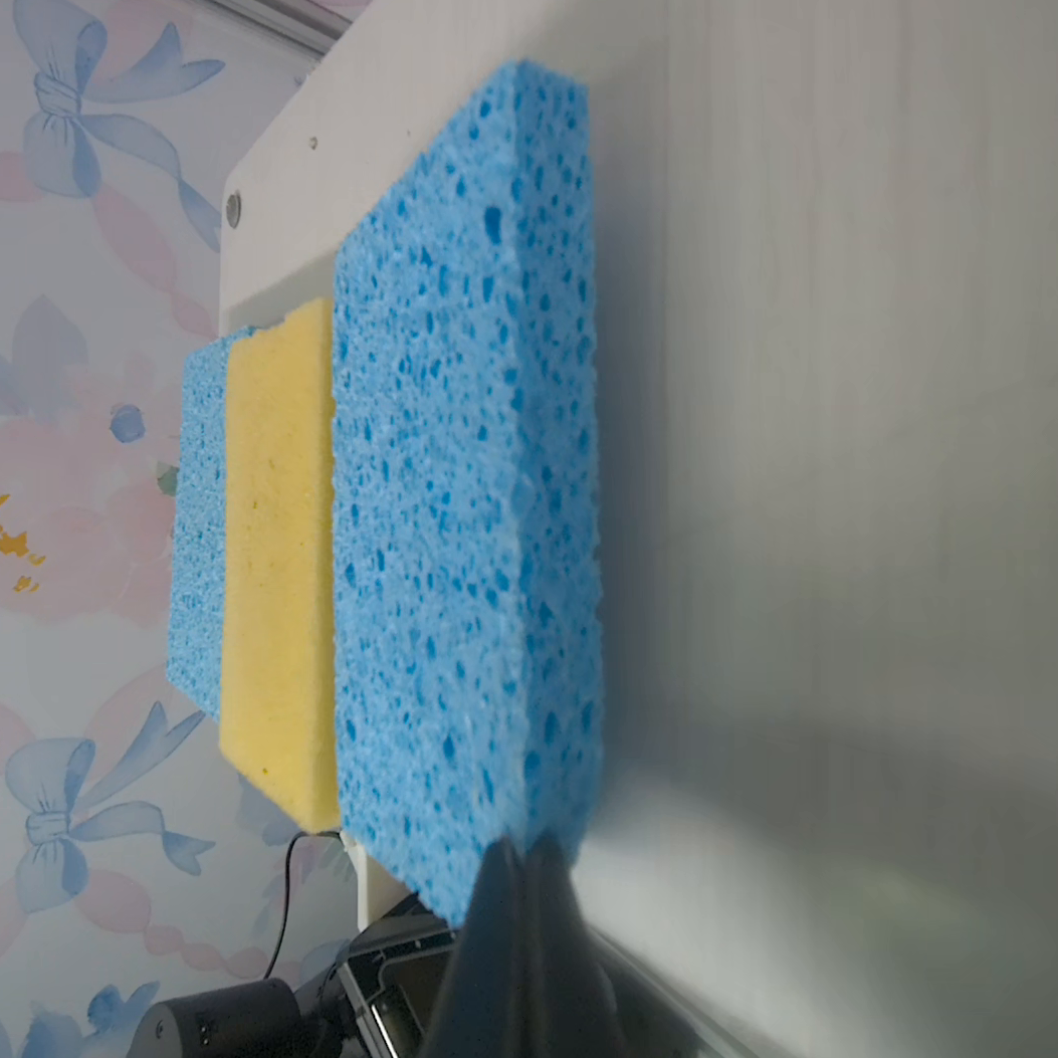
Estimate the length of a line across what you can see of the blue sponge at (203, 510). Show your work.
Actual span ≈ 12.3 cm
Edges: (187, 695), (218, 340)
Span in pixels = √((218 − 187)² + (695 − 340)²) = 356 px
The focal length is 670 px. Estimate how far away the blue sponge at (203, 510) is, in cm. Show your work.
Distance = focal length × actual span ÷ span in pixels = 670 × 12.3 ÷ 356 = 23.1 cm
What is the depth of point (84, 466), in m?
0.559
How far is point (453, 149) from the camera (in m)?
0.102
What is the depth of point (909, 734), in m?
0.075
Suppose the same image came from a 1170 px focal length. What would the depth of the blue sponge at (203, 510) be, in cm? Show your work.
Distance = focal length × actual span ÷ span in pixels = 1170 × 12.3 ÷ 356 = 40.4 cm
